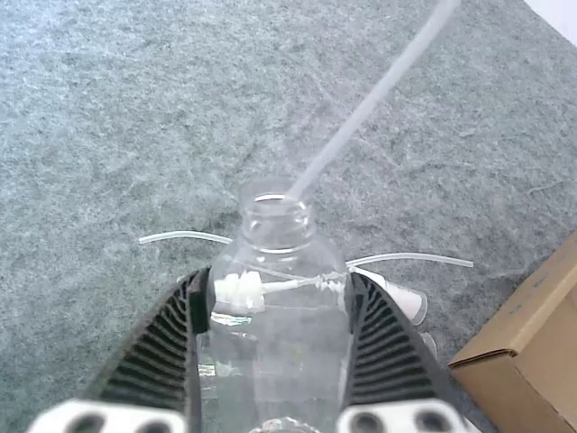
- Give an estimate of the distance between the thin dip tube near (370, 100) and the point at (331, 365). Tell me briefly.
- About 0.215 metres, straight-line.
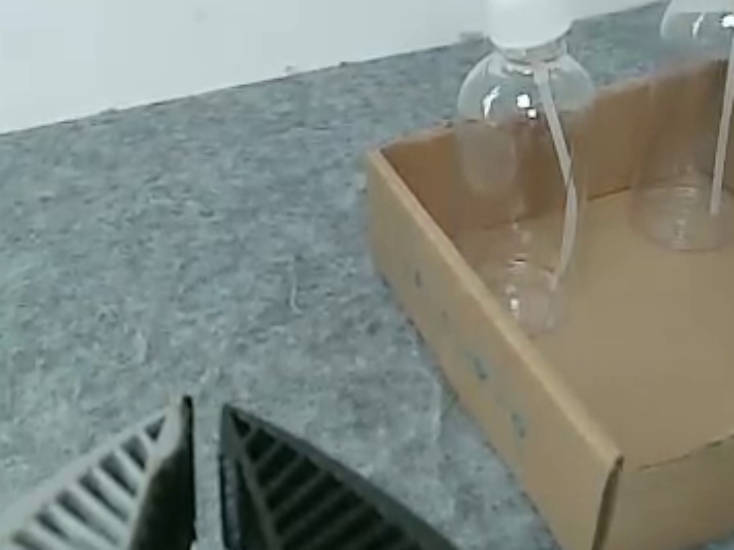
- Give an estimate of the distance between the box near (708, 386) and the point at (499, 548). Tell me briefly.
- About 0.093 metres, straight-line.
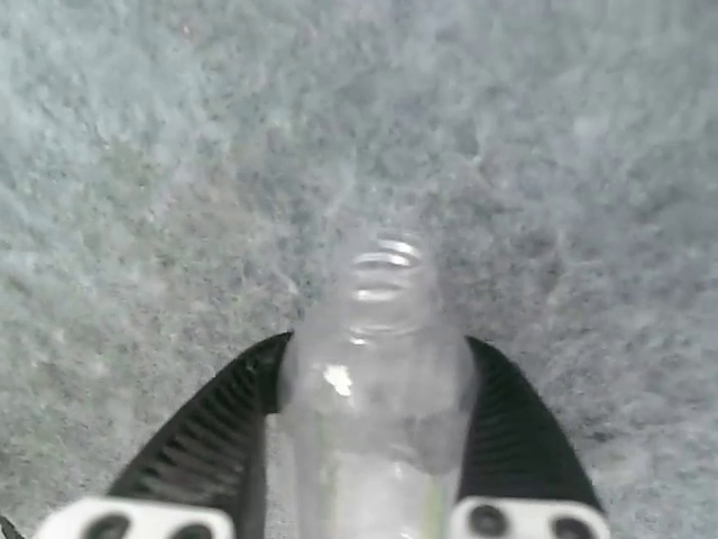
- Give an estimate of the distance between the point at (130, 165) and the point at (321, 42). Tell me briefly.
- About 0.053 metres, straight-line.
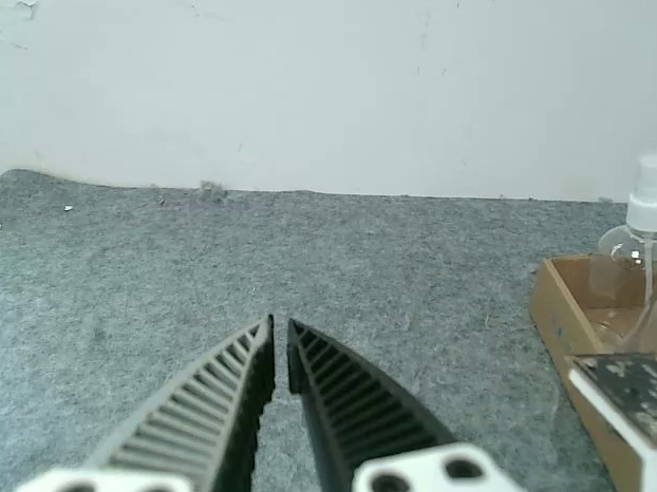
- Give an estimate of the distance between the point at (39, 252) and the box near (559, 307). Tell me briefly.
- About 0.440 metres, straight-line.
